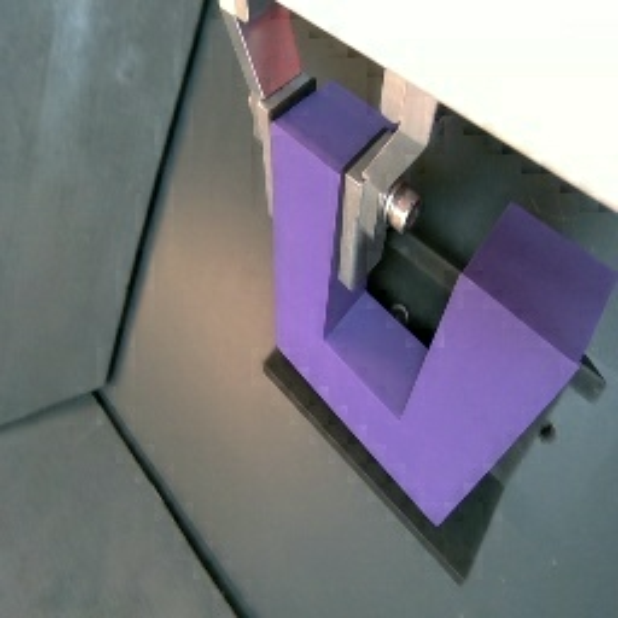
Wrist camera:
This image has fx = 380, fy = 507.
In this image, is the spot at (105, 416) over 20 centimeters away from the camera? Yes or no?
Yes.
Which object, the spot at (312, 133) or the spot at (100, 430), has more distance to the camera?
spot at (100, 430)
What is the Euclidean distance between the spot at (22, 27) and the spot at (105, 416) (centimetres)? Leave out the unit.
23
What is the distance between the spot at (131, 109) and the spot at (100, 430), measured point to point (centimetres)? Leave out the unit.
20
how far away is the spot at (109, 25) from the spot at (59, 245)
In centimetres, please. Leave out the unit.
12
camera to the spot at (22, 27) distance pls
In centimetres, please. Leave out the unit.
24
